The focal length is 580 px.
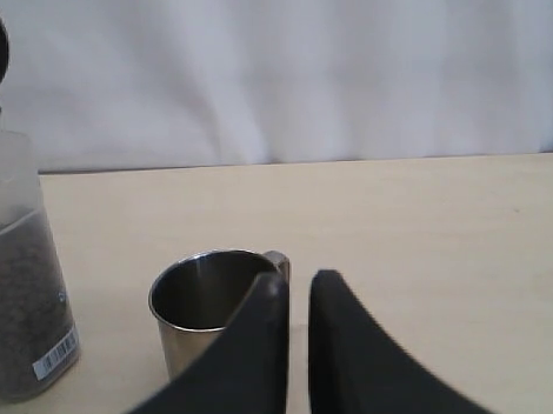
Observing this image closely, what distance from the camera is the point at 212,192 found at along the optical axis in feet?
2.17

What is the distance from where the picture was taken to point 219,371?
0.08 meters

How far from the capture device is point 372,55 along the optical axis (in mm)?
609

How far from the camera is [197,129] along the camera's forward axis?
68.9 centimetres

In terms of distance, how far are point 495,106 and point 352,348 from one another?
600 millimetres

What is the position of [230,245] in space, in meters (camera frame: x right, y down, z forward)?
(-0.044, 0.036, 0.557)

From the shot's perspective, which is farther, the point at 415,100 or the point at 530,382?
the point at 415,100

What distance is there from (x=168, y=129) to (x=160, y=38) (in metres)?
0.11

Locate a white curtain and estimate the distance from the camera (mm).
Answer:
(317,39), 608 mm

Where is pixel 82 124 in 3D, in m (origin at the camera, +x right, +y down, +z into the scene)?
(-0.236, -0.101, 0.706)

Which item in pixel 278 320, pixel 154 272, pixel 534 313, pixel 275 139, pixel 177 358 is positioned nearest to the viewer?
pixel 278 320

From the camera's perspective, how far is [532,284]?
463mm

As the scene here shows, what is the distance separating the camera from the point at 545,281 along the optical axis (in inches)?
18.22

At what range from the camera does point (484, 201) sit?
1.921 ft

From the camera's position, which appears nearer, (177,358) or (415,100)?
(177,358)

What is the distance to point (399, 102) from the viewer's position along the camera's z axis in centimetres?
63.6

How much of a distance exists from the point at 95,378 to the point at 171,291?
100 millimetres

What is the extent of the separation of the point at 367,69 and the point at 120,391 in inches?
15.84
